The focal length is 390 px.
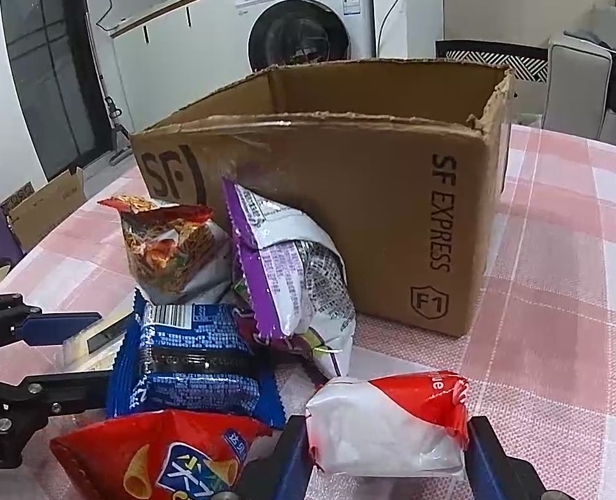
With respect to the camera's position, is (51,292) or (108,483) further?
(51,292)

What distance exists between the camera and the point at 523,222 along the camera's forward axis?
286 millimetres

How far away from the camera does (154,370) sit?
0.504 feet

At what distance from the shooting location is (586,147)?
16.62 inches

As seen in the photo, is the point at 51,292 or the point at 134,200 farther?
the point at 51,292

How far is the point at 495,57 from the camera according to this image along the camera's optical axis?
2.19 metres

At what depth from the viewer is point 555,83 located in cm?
120.3

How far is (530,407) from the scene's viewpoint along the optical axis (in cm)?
15.6

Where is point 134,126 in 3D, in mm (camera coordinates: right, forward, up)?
(-1609, 3220, 1177)

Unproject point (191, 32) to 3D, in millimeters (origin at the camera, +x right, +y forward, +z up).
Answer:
(-862, 2336, 1530)

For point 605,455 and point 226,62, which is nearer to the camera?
point 605,455

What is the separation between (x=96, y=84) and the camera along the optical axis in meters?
2.86

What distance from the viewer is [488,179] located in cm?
14.7

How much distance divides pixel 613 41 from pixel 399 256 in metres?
2.53

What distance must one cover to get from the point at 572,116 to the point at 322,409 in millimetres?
1639

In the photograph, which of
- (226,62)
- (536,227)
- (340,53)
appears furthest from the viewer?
(226,62)

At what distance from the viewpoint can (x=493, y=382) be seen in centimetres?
17.4

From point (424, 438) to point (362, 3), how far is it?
2.02 metres

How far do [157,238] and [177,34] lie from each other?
2870 millimetres

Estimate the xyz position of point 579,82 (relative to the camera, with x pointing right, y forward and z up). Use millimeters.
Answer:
(990, 1170, 731)

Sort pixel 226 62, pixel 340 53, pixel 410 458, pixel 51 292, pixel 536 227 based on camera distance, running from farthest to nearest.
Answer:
pixel 226 62 → pixel 340 53 → pixel 51 292 → pixel 536 227 → pixel 410 458

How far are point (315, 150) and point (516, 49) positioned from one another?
2665 millimetres

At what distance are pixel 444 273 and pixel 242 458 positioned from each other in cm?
12.7
